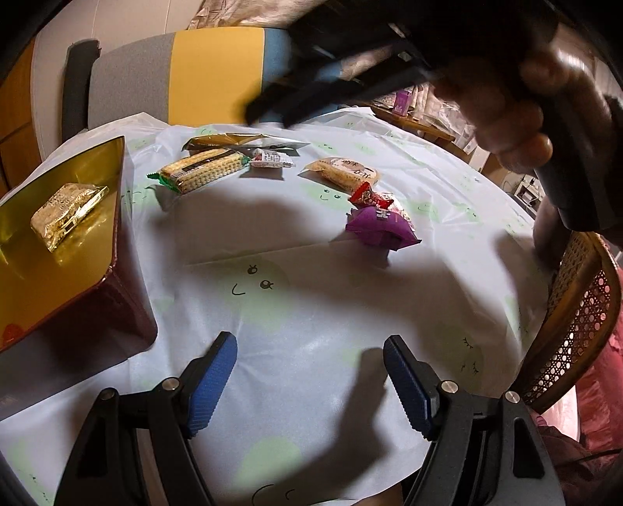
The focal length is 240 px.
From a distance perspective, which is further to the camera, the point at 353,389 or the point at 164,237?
the point at 164,237

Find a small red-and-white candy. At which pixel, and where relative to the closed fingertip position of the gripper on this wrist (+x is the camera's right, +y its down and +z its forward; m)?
(271, 159), offset (-0.042, -0.158, 0.110)

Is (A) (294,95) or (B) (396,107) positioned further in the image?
(B) (396,107)

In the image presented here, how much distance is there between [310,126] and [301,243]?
1.336ft

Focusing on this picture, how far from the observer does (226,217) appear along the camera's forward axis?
0.617 ft

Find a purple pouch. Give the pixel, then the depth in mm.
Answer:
[384,230], 167 mm

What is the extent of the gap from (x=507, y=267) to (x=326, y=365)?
0.273 metres

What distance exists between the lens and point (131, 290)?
0.286 ft

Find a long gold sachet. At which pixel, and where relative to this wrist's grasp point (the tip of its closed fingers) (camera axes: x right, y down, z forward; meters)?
[238, 141], offset (-0.087, -0.194, 0.123)

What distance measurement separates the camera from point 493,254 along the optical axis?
0.241m

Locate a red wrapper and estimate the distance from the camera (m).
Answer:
(370,197), 0.232 m

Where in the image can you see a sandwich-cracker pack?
(203,169)

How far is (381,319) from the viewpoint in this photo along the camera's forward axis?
14.5cm

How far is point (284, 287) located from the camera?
14.9 centimetres

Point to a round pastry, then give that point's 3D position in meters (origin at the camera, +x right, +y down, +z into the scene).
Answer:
(345, 173), at (0.040, -0.110, 0.251)

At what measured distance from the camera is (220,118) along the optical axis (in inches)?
29.90

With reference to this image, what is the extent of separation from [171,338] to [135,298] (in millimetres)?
33

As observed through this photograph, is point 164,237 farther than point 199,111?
No

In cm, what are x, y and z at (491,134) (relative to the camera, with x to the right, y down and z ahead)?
(8.7, -6.5, 7.4)

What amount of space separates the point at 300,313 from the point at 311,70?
146mm

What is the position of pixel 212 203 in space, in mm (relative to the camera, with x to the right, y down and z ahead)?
(-88, -61, 198)

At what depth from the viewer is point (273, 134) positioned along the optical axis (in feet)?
1.185

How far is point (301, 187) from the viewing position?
24.6 centimetres
